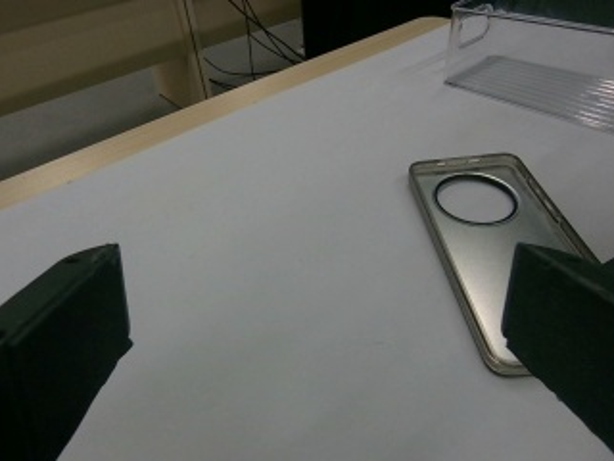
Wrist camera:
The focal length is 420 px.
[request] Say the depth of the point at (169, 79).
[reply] 193 centimetres
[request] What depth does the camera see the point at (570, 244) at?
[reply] 26 centimetres
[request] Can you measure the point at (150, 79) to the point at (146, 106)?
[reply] 34 centimetres
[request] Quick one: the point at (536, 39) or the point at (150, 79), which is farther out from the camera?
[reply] the point at (150, 79)
